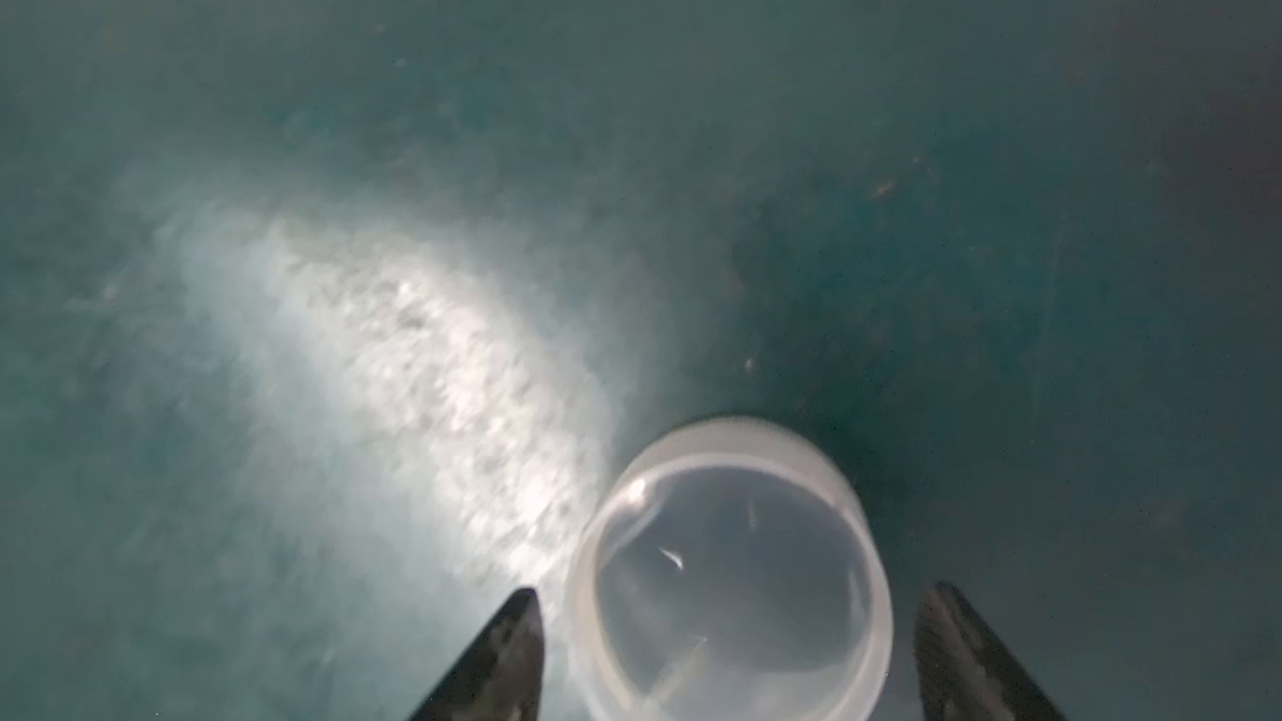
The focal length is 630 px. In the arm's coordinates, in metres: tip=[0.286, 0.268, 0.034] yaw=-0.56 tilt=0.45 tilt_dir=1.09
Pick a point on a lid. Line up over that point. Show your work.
Lid: at (737, 673)
Going straight down, the gripper lands at: (732, 565)
Offset right in the picture ≈ 0.001 m
Offset up in the picture ≈ -0.018 m
Picture right, in the arm's axes = (cos(yaw), sin(yaw)) = (cos(-0.56), sin(-0.56)) = (0.847, -0.531)
Picture up, in the arm's axes = (-sin(yaw), cos(yaw)) = (0.531, 0.847)
Move = offset right × picture right + offset up × picture up = 0.001 × (0.847, -0.531) + (-0.018) × (0.531, 0.847) = (-0.009, -0.016) m
New position = tip + move = (0.286, 0.268) + (-0.009, -0.016) = (0.277, 0.252) m
Length of the move = √((-0.009)² + (-0.016)²) = 0.018 m
Lined up already (within 0.02 m)? 0.018 < 0.02, so yes
